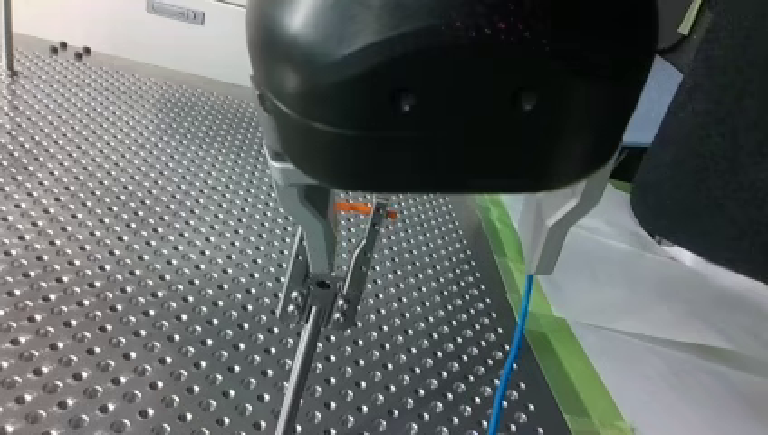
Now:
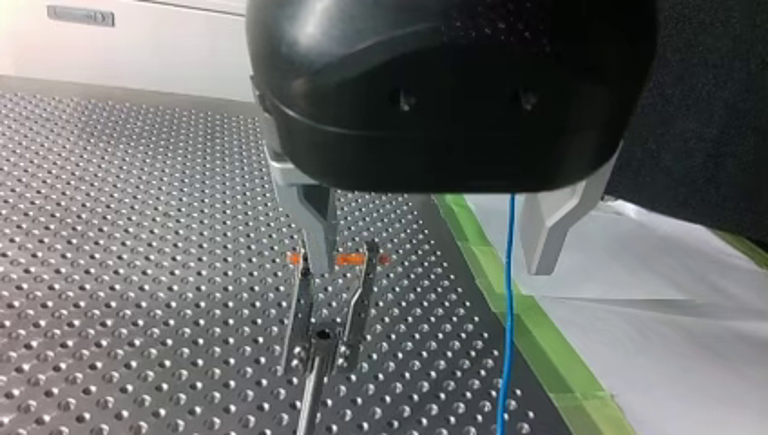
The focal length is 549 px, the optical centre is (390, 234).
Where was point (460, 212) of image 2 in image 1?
[503, 230]
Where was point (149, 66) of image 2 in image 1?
[229, 64]
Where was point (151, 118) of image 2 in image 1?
[219, 105]
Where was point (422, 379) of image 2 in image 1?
[432, 377]
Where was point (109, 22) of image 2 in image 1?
[199, 20]
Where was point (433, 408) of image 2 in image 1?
[438, 406]
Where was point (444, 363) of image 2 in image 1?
[458, 366]
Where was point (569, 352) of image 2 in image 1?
[594, 379]
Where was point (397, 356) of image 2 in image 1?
[411, 350]
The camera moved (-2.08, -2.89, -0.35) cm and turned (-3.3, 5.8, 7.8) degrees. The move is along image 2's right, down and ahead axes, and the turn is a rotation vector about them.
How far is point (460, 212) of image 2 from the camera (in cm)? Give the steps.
Same point in image 1: (503, 230)
Lens distortion: small
Without the rotation = (503, 230) rotated by (3.3, -5.8, -7.8) degrees = (443, 187)
Shift in y = 187 − 212 = -25 px
Pixels from centre = 187 − 234 = -47 px
Depth = (focal length × move down − pixels from centre × move ahead) / shift = (549 × (-2.89) − (-47) × (-0.35)) / (-25) = (-1586.61 − 16.45) / (-25) = -1603.06 / (-25) = 64.1 cm
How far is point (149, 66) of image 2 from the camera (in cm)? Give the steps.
Same point in image 1: (229, 64)
Lens distortion: small
Without the rotation = (229, 64) rotated by (3.3, -5.8, -7.8) degrees = (137, 50)
Shift in y = 50 − 66 = -16 px
Pixels from centre = 50 − 234 = -184 px
Depth = (focal length × move down − pixels from centre × move ahead) / shift = (549 × (-2.89) − (-184) × (-0.35)) / (-16) = (-1586.61 − 64.4) / (-16) = -1651.01 / (-16) = 103.2 cm
